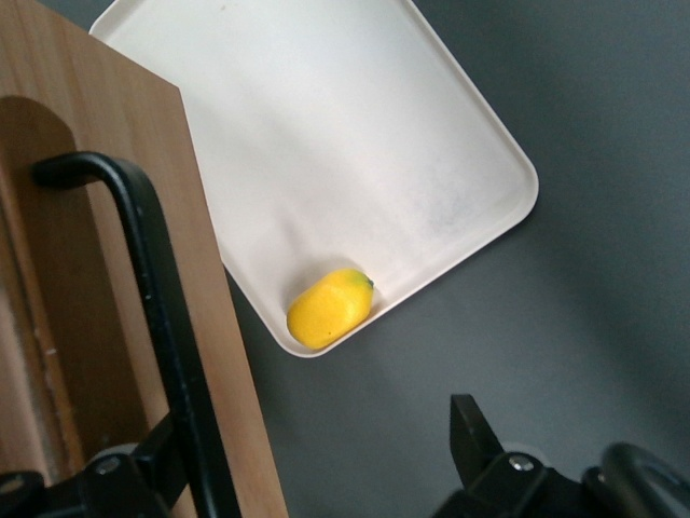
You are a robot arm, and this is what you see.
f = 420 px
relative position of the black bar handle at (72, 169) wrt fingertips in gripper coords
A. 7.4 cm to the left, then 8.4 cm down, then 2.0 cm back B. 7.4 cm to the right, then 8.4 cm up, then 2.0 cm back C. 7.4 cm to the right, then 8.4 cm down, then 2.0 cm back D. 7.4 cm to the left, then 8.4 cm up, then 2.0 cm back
D.
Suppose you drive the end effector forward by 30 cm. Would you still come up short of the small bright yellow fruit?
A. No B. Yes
A.
